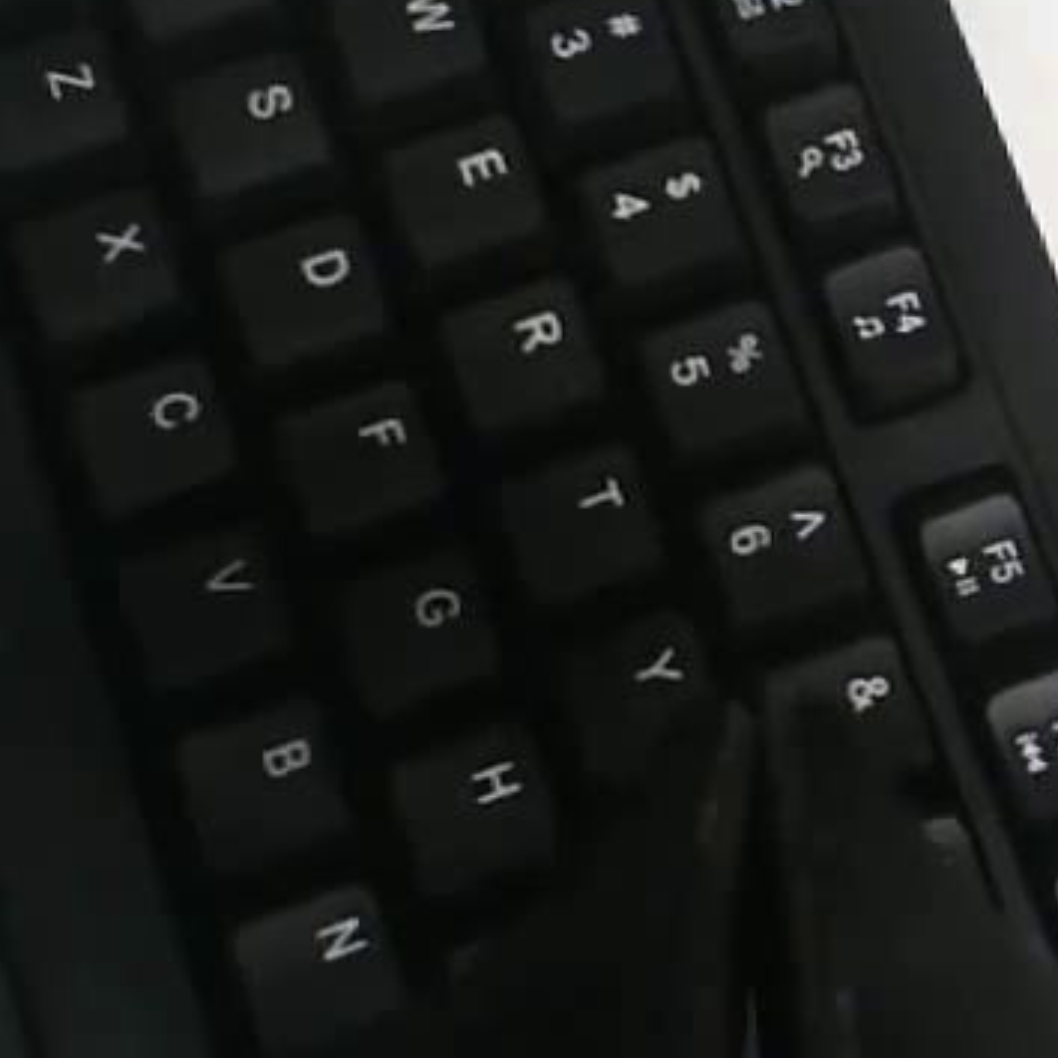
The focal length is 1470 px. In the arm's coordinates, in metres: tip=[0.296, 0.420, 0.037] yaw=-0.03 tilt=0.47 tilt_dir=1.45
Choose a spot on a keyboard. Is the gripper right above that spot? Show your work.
Keyboard: pixel (425, 306)
Going straight down, the gripper lands at: (735, 835)
Error right in the image: about -0.034 m
Error up in the image: about 0.054 m
Image right, in the arm's axes = (cos(yaw), sin(yaw)) = (cos(-0.03), sin(-0.03)) = (1.000, -0.030)
Image up, in the arm's axes = (-sin(yaw), cos(yaw)) = (0.030, 1.000)
Move = error right * image right + error up * image up = -0.034 * (1.000, -0.030) + 0.054 * (0.030, 1.000) = (-0.032, 0.055) m
Goal = tip + move = (0.296, 0.420) + (-0.032, 0.055) = (0.264, 0.475) m
Distance to move = sqrt((-0.032)^2 + 0.055^2) = 0.064 m
Lined up (within 0.02 m)? 0.064 >= 0.02, so no
